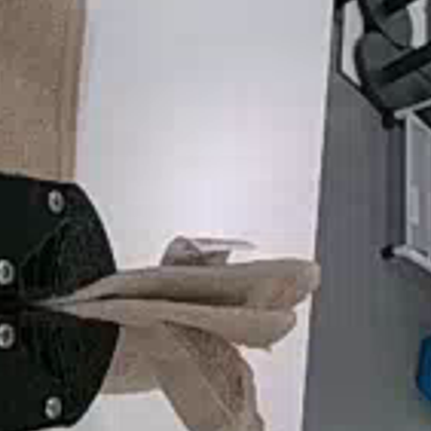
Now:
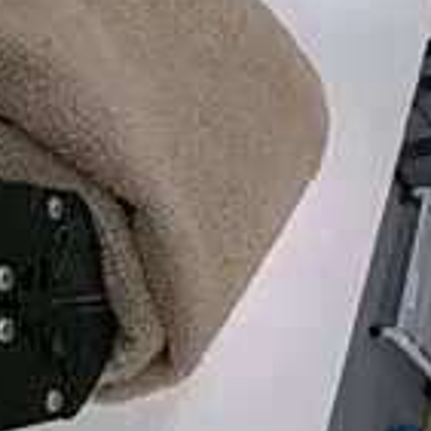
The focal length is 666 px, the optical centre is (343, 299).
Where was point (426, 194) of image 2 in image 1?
[407, 113]
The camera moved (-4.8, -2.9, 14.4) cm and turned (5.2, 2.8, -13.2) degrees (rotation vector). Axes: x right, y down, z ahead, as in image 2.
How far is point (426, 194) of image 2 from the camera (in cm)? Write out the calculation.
Match in image 1: (407, 113)
Lens distortion: small
Without the rotation = (407, 113) rotated by (-5.2, -2.8, 13.2) degrees = (407, 192)
Shift in x = 407 − 426 = -19 px
Pixels from centre = 407 − 343 = 64 px
Depth = (focal length × move right − pixels from centre × move ahead) / shift = (666 × (-4.8) − 64 × 14.4) / (-19) = (-3196.8 − 921.6) / (-19) = -4118.4 / (-19) = 216.8 cm
